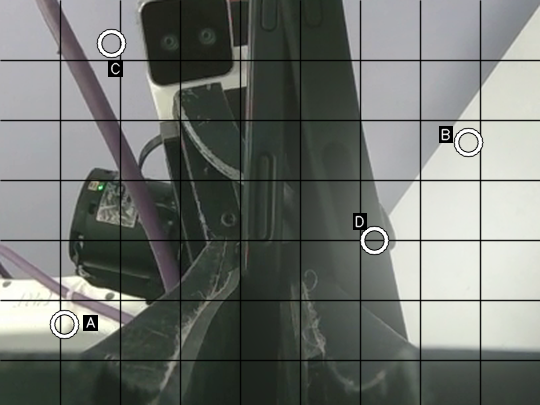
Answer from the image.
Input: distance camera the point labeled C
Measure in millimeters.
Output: Approx. 652mm
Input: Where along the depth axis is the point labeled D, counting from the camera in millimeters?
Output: Approx. 120mm
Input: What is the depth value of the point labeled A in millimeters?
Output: Approx. 395mm
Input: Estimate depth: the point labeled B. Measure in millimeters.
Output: Approx. 651mm
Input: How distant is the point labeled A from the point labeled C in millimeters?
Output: Approx. 371mm
